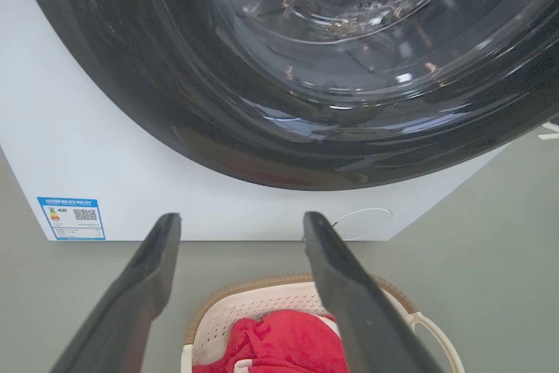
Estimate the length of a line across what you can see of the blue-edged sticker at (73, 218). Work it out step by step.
Physical span ≈ 6.3 cm
Edge pixels: (46, 218), (100, 218)
Apparent span = 100 - 46 = 54 px
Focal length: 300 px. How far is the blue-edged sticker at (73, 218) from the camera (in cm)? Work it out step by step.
Depth = focal length × physical span / apparent span = 300 × 6.3 / 54 = 35.0 cm
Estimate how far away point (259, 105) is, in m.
0.256
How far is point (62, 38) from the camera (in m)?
0.182
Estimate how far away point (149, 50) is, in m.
0.202
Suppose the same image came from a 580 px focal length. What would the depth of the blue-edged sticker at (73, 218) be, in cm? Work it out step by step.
Depth = focal length × physical span / apparent span = 580 × 6.3 / 54 = 67.7 cm
